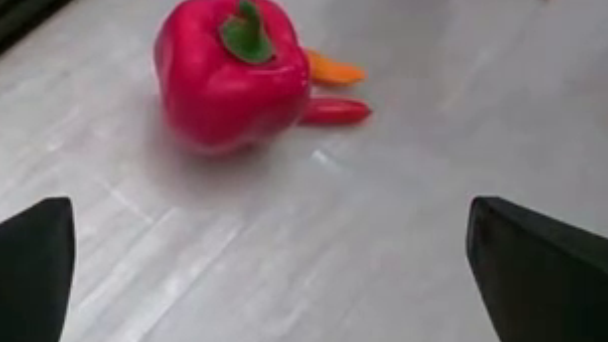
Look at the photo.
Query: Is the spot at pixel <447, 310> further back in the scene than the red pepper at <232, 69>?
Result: yes
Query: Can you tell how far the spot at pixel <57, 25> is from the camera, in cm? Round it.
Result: 35
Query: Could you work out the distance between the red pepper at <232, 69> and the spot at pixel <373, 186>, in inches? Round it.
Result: 5
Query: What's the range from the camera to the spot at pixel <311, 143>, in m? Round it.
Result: 0.37
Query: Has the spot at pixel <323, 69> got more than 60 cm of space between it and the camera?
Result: no
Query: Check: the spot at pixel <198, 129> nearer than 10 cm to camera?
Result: no
